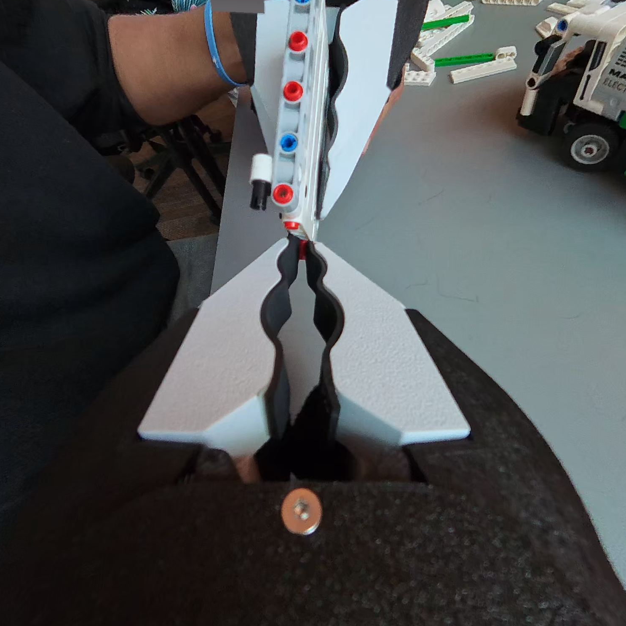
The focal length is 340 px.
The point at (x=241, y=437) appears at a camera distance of 2.8 inches.
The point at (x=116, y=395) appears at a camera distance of 2.9 inches.
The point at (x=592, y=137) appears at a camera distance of 7.2 inches.
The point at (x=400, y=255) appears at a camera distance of 7.9 inches.
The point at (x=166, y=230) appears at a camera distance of 54.2 inches.
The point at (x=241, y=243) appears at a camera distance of 9.3 inches.
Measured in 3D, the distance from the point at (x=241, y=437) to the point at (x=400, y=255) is 6.2 inches.
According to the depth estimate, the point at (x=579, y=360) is 6.0 inches from the camera.
